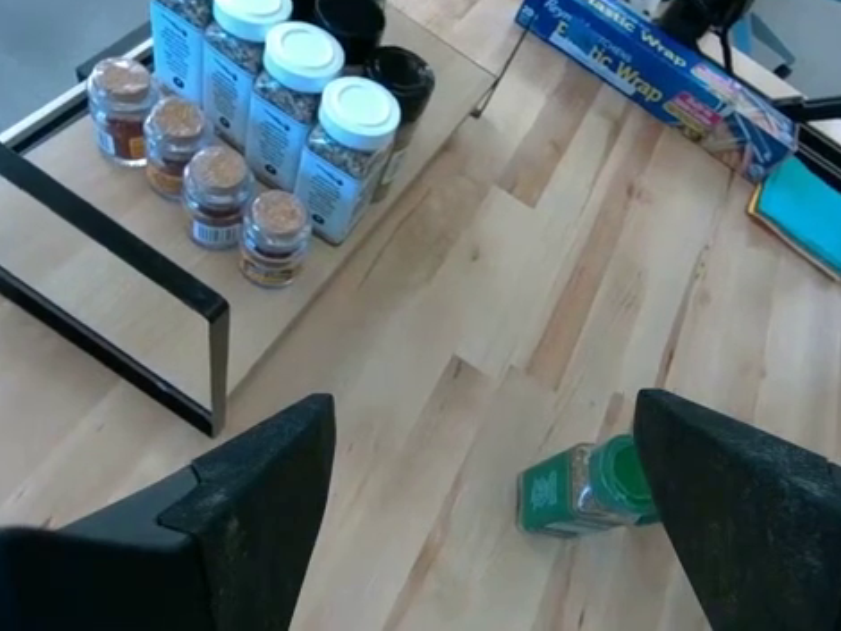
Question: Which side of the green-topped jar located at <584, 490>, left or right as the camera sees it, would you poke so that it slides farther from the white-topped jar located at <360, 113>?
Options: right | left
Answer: left

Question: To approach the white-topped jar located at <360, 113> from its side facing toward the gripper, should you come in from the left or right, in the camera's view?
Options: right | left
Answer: right

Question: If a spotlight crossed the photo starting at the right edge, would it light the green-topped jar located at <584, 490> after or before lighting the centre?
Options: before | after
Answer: before

